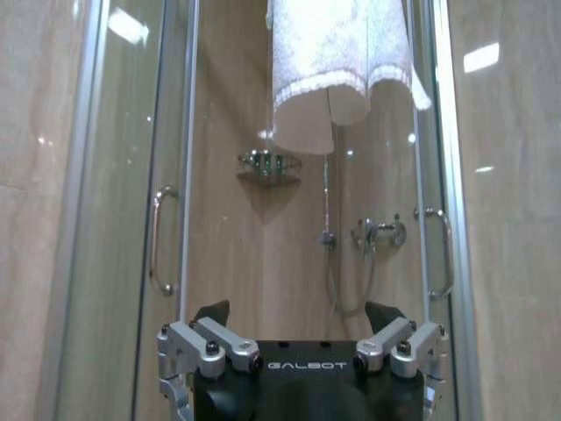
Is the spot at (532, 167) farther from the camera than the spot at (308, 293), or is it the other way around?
The spot at (308, 293) is further.
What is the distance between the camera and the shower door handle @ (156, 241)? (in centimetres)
That's 52.0 centimeters.
